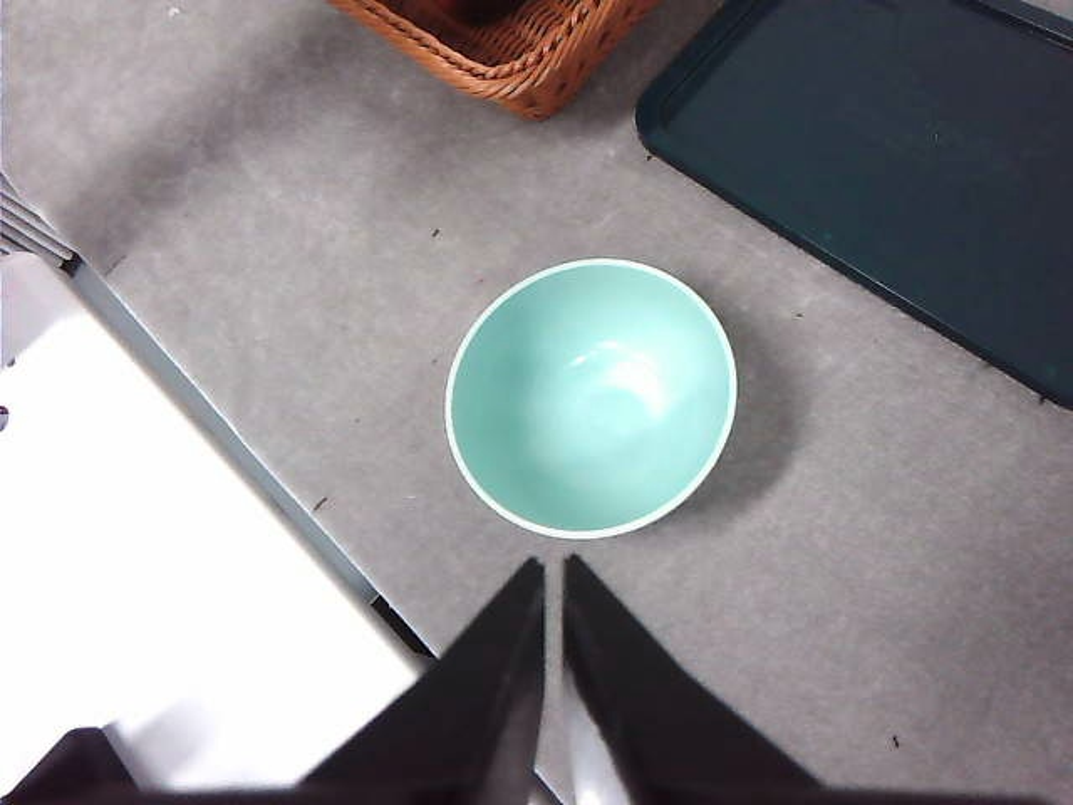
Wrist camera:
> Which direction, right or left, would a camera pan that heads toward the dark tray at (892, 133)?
right
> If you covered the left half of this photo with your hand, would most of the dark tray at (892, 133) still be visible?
yes
